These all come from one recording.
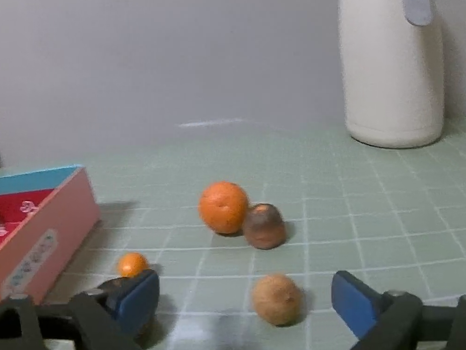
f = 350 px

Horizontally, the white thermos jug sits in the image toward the right.
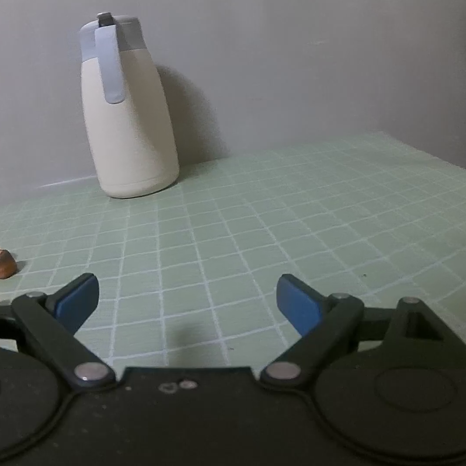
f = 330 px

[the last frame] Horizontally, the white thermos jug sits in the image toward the left.
